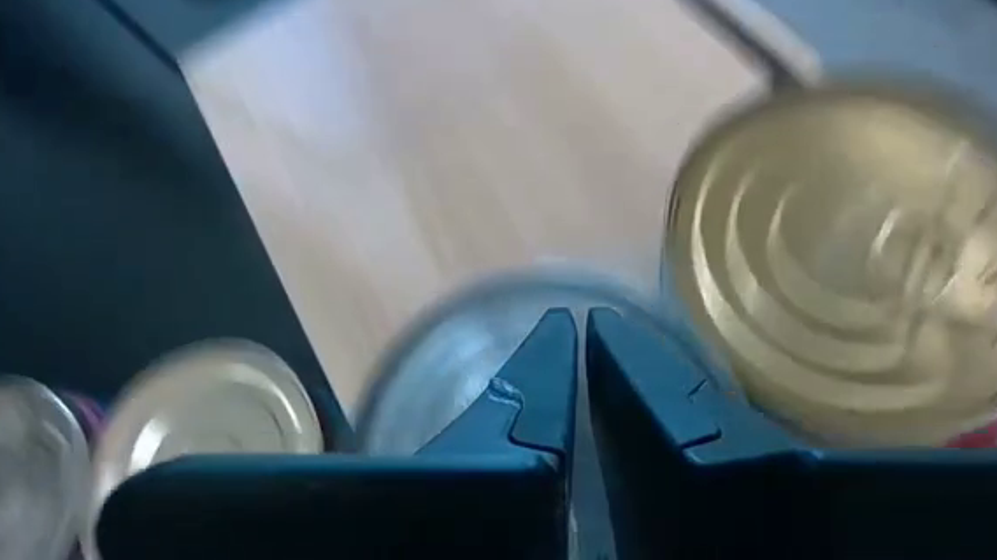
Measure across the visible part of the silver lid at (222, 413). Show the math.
Real size ≈ 8.0 cm
Edges: (94, 474), (297, 378)
Size in pixels = √((297 − 94)² + (474 − 378)²) = 225 px
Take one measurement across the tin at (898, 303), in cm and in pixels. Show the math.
Real size ≈ 8.5 cm
Edges: (793, 91), (961, 429)
Size in pixels = √((961 − 793)² + (429 − 91)²) = 377 px
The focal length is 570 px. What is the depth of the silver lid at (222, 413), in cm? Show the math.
Depth = focal length × real size / size in pixels = 570 × 8.0 / 225 = 20.3 cm
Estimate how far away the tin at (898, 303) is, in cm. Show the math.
Depth = focal length × real size / size in pixels = 570 × 8.5 / 377 = 12.9 cm
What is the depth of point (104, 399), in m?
0.22
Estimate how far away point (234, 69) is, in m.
0.26
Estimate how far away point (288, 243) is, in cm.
22.2
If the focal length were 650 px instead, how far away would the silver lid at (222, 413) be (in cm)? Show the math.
Depth = focal length × real size / size in pixels = 650 × 8.0 / 225 = 23.1 cm
